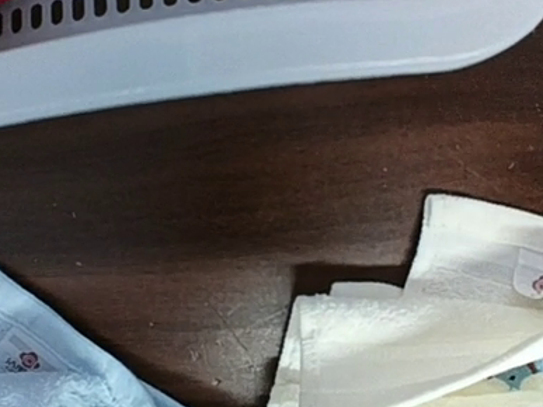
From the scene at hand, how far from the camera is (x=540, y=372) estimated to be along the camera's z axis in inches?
7.01

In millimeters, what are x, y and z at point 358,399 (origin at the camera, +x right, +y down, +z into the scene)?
(29, 64, 145)

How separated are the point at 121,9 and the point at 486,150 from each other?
158 mm

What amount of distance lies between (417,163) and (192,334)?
0.376 ft

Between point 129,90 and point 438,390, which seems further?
point 438,390

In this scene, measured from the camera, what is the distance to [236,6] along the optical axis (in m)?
0.17

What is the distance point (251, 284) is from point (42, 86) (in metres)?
0.13

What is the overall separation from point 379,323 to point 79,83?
0.13 meters

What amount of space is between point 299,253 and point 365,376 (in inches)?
2.19

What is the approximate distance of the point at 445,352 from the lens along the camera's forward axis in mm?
151

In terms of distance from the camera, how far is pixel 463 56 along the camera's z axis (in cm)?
7.6

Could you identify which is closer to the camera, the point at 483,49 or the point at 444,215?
the point at 483,49

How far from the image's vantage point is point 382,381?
5.85 inches

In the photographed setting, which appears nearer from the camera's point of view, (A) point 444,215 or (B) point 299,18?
(B) point 299,18

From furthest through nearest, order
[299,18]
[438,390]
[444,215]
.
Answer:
[444,215], [438,390], [299,18]

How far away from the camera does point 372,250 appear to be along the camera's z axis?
0.18m

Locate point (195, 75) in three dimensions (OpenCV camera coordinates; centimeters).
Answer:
(-1.2, -2.1, 7.5)

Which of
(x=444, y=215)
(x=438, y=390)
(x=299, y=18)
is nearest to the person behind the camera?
(x=299, y=18)

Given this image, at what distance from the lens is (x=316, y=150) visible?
18.1 centimetres

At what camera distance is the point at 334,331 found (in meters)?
0.16

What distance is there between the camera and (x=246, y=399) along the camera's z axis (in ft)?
0.63

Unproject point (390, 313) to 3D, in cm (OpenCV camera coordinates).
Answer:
(4.3, 4.0, 16.4)

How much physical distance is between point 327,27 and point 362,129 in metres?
0.11
